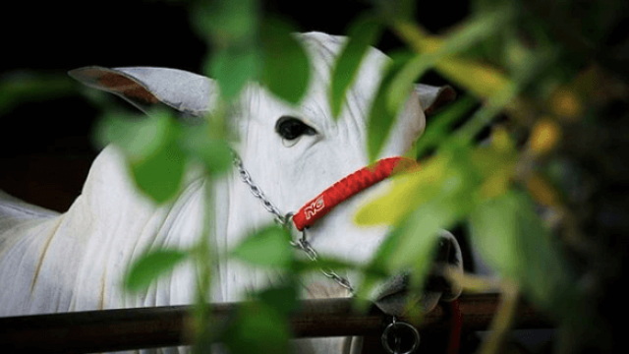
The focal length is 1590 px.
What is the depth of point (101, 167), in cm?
260.1
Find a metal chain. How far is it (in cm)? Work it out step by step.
Position in the image: (286, 222)
Opposite edges: (232, 151), (351, 292)
Span in pixels = √((351 − 232)² + (292 − 151)²) = 185 px
True span ≈ 27.0 cm
Distance = focal length × true span ÷ span in pixels = 1590 × 27.0 ÷ 185 = 232.1 cm
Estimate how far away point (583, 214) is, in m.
1.252
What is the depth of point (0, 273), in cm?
263.2
